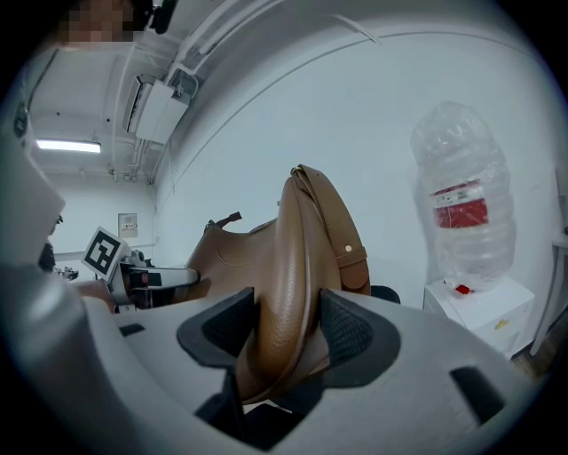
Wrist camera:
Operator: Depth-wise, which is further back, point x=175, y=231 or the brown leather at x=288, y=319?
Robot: Point x=175, y=231 sits farther back.
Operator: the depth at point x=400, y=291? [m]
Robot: That's 0.393 meters.
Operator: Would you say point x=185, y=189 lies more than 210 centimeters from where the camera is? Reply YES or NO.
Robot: NO
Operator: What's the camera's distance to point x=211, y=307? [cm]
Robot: Its depth is about 6.2 centimeters.
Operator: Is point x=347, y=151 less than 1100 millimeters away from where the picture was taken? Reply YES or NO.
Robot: YES
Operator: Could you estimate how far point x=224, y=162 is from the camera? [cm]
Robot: 92.5 centimeters.
